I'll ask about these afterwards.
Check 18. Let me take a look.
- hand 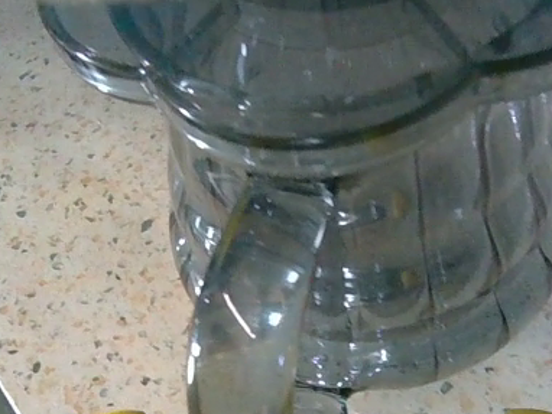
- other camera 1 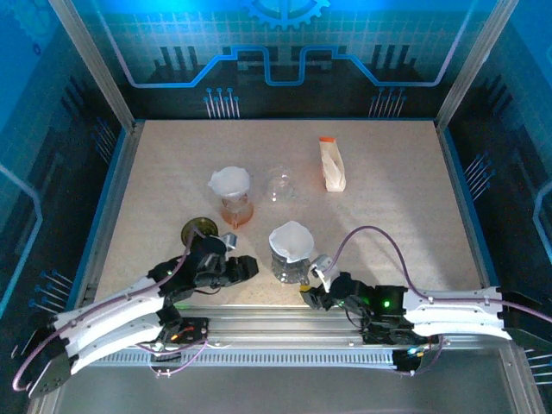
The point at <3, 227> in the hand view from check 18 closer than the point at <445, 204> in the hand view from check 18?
No

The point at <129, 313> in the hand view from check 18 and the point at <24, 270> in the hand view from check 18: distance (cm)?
4.3 cm

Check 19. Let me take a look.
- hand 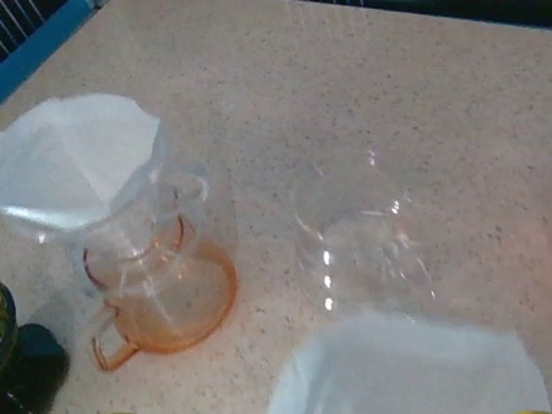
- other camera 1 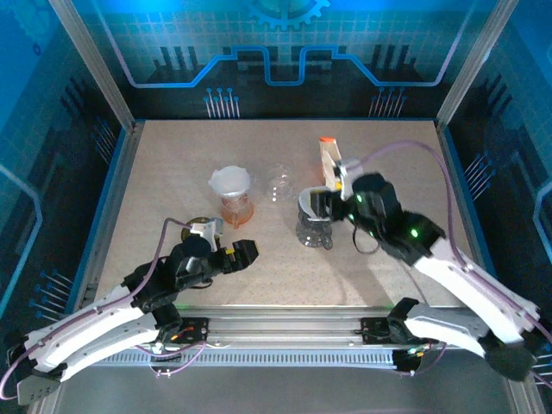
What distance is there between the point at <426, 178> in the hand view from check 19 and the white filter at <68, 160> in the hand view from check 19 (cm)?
29.2 cm

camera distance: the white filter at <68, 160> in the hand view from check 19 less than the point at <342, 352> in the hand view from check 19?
No

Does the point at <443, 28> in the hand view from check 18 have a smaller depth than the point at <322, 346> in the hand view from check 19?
Yes

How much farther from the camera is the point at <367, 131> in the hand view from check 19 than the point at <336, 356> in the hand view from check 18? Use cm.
41.0 cm

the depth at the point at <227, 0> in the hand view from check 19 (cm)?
74.2 cm

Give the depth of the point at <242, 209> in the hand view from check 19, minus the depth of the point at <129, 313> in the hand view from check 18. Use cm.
34.1 cm

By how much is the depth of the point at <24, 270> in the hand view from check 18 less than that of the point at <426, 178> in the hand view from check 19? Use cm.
29.4 cm

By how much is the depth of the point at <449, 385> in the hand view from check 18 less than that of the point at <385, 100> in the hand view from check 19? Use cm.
41.4 cm

